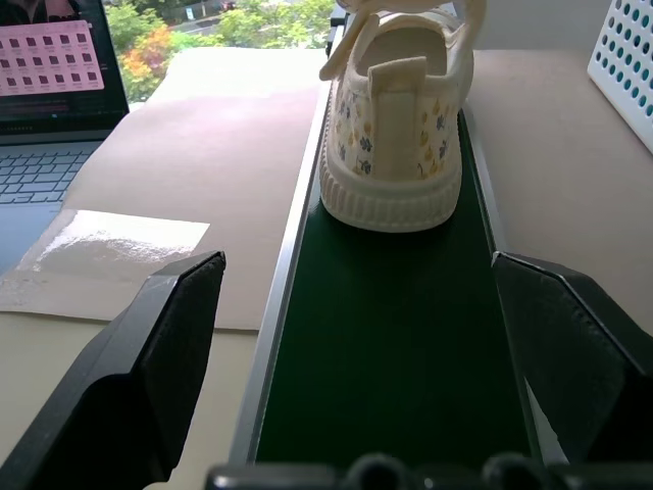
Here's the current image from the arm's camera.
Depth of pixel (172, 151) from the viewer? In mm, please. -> From the lens, pixel (172, 151) is about 317 millimetres away.
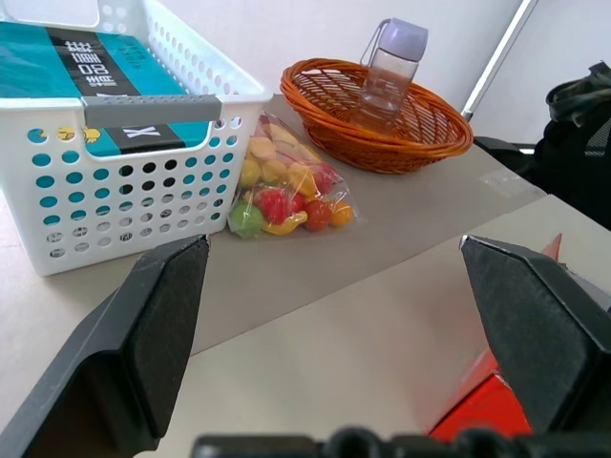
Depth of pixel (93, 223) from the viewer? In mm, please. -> From the lens, pixel (93, 223) is about 224 millimetres away.
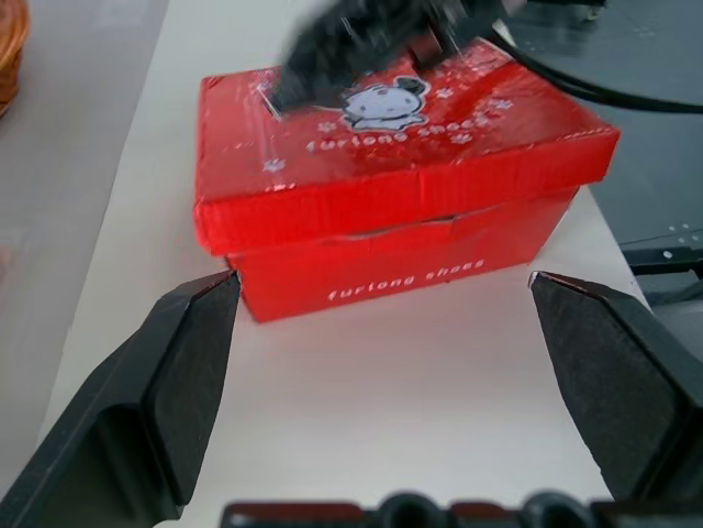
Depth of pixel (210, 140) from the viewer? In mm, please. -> From the lens, pixel (210, 140) is about 205 millimetres away.
